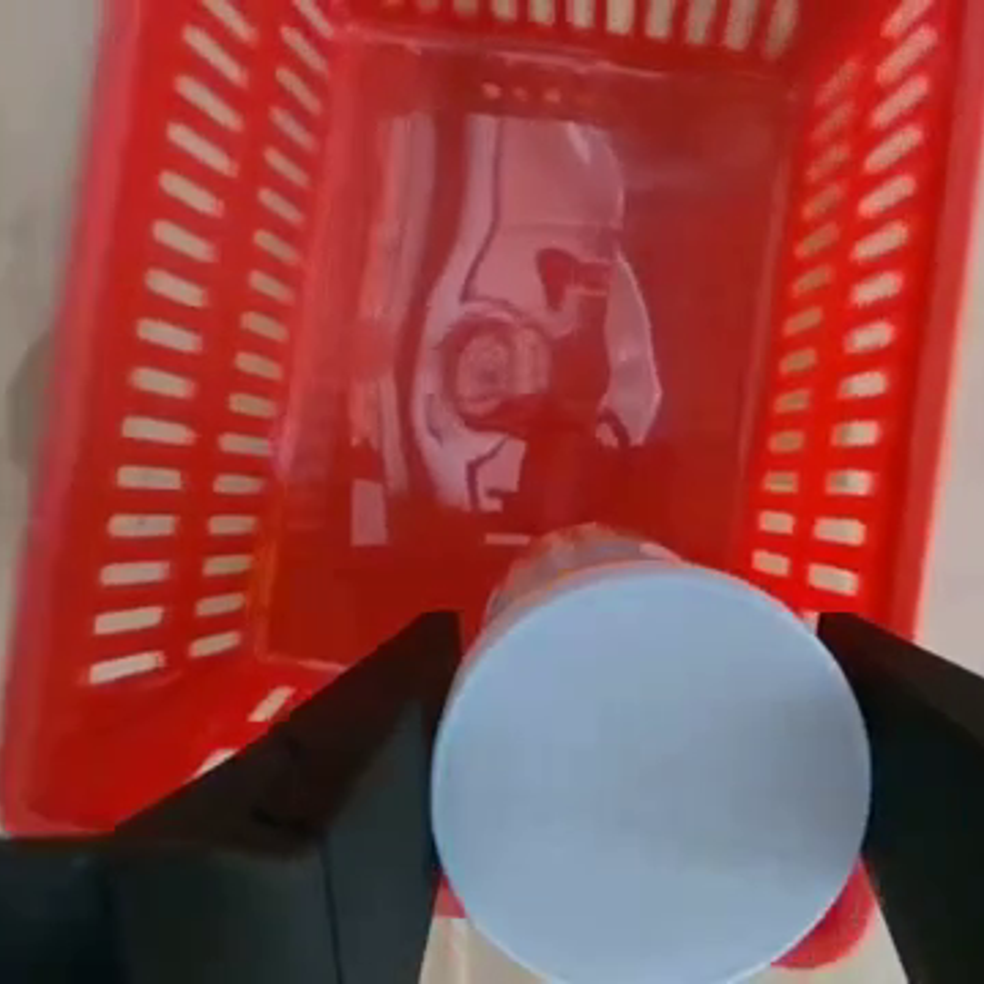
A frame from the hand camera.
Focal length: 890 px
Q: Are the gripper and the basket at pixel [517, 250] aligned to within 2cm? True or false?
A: false
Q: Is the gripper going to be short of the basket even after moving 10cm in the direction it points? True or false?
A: false
